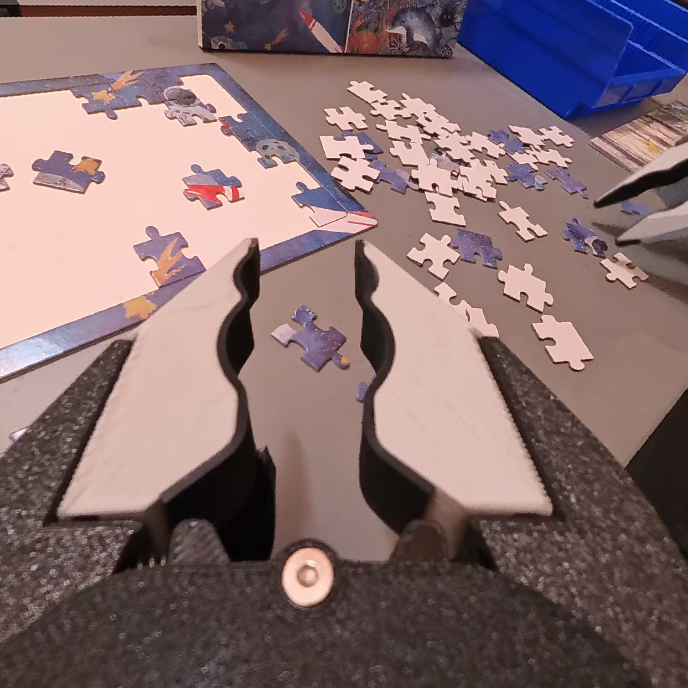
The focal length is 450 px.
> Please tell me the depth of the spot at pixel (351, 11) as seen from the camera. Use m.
~0.399m.
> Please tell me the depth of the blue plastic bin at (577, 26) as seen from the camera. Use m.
~0.430m.
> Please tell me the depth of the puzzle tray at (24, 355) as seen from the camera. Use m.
~0.183m.
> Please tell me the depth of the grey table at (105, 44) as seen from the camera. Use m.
~0.320m.
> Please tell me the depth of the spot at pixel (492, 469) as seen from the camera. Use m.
~0.072m.
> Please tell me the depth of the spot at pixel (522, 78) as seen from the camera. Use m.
~0.496m.
